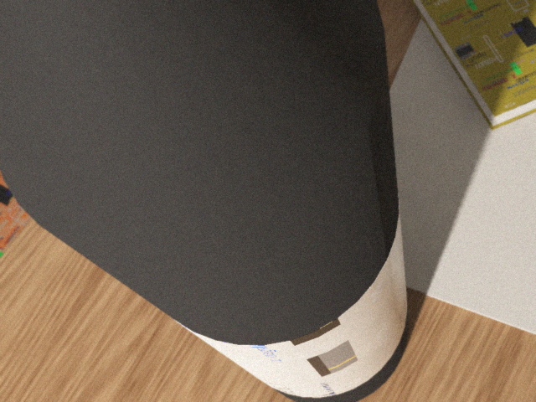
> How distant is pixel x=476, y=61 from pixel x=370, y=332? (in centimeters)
21.1 cm
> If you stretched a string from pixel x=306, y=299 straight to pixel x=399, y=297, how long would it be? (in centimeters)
9.4 cm
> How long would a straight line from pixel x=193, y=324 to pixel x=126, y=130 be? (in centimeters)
8.5 cm
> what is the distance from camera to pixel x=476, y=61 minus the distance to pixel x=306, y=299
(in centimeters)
21.1 cm
